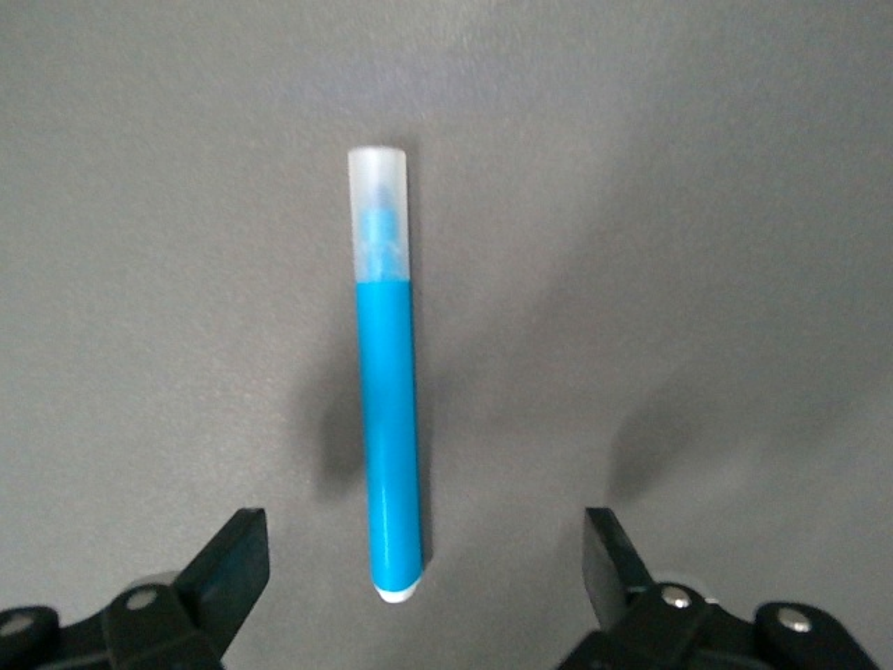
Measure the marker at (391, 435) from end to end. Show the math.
Actual size ≈ 13.0 cm
Opposite edges: (376, 147), (400, 600)
Size in pixels = √((400 - 376)² + (600 - 147)²) = 454 px
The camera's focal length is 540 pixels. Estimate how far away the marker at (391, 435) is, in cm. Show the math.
Depth = focal length · actual size / size in pixels = 540 · 13.0 / 454 = 15.5 cm
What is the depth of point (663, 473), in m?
0.16
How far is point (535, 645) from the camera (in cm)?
17.5
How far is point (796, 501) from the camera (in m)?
0.16
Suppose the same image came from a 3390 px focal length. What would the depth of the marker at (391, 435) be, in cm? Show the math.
Depth = focal length · actual size / size in pixels = 3390 · 13.0 / 454 = 97.1 cm
